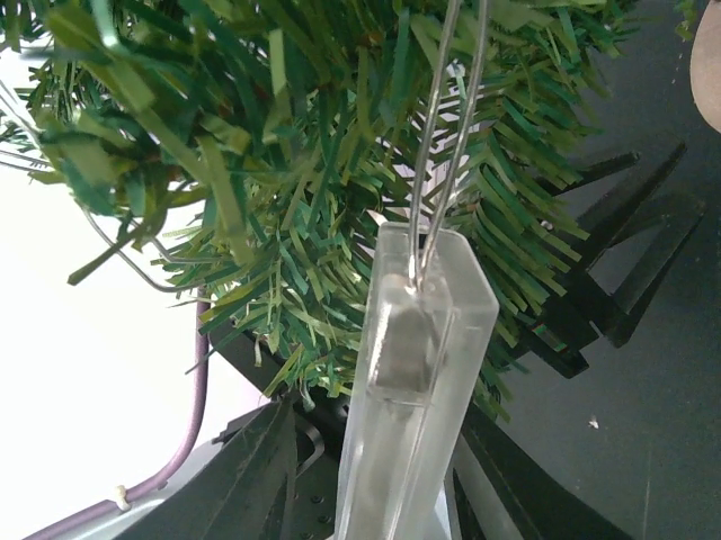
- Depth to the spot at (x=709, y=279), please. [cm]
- ~21.4 cm
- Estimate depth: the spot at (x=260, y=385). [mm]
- ~227 mm
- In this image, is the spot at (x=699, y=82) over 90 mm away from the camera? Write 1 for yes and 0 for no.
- 1
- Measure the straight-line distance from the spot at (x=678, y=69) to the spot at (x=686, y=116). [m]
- ~0.029 m
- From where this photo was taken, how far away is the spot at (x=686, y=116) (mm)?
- ~231 mm
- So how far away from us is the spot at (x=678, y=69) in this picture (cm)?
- ~23.8 cm
